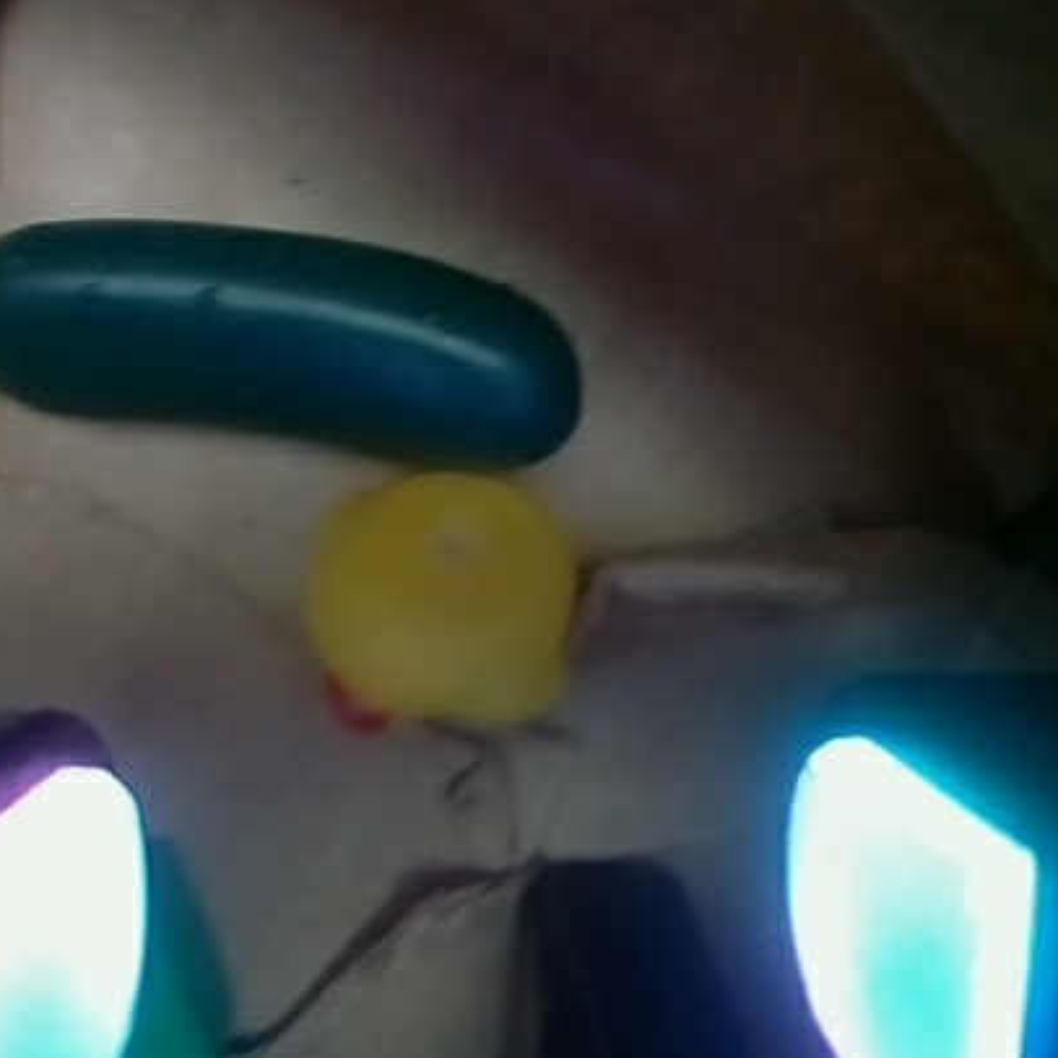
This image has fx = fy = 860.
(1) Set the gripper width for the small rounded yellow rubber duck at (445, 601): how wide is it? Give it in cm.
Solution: 3.0 cm
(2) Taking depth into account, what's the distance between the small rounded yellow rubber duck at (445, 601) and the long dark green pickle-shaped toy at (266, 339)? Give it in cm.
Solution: 3.5 cm
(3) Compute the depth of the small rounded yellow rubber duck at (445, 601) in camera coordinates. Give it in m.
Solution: 0.095 m
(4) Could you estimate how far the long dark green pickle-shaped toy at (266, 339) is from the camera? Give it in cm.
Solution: 9.2 cm
